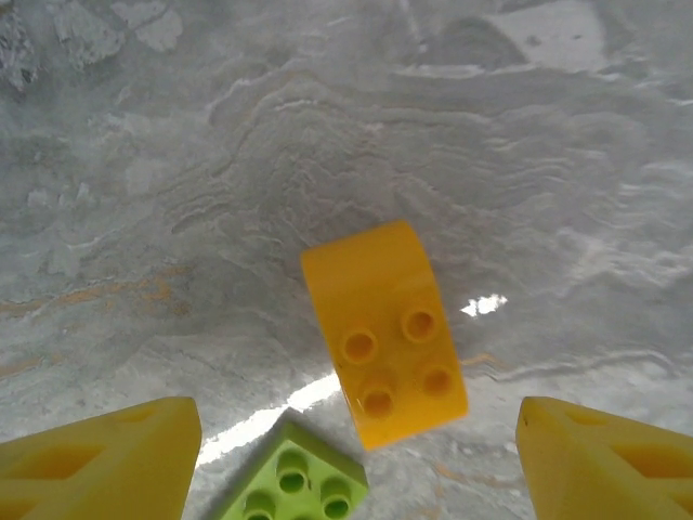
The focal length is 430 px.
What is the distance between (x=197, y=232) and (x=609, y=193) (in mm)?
124

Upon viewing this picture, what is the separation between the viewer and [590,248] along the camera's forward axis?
0.133 m

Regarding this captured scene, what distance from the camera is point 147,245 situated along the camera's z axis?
0.383 feet

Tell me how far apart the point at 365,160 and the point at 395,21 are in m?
0.038

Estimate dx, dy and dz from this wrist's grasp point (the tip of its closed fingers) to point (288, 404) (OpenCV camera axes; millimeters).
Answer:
(-21, 9, 37)

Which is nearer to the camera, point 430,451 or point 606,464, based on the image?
point 606,464

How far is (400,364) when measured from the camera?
0.110 metres

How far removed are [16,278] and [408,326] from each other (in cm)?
10.6

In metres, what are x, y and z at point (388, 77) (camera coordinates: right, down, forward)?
(0.010, -0.050, 0.117)

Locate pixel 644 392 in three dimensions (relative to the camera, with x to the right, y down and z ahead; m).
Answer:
(0.101, 0.045, 0.144)

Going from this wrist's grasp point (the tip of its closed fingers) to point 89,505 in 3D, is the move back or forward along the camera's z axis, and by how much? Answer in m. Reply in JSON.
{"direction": "back", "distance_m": 0.035}

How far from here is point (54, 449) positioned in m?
0.070

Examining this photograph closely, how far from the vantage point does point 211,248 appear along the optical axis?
0.119m

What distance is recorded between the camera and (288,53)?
0.369ft

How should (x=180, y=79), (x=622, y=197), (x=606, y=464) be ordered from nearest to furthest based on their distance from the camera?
1. (x=606, y=464)
2. (x=180, y=79)
3. (x=622, y=197)

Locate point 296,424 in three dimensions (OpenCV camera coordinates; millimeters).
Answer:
(-17, 50, 131)

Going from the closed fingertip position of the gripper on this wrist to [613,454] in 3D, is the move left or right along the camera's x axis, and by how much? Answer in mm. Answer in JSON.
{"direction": "right", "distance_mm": 39}

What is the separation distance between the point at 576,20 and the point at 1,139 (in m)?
0.159

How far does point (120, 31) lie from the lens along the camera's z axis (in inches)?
4.21

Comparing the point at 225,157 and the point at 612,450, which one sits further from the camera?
the point at 225,157

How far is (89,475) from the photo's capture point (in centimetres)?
6.0

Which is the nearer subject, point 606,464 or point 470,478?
point 606,464

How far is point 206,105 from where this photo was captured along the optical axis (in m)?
0.112

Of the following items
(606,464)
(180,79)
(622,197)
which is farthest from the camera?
(622,197)

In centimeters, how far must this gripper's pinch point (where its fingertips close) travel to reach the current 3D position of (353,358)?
1.8

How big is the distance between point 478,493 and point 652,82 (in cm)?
14.2

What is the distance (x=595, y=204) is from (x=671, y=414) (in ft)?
0.269
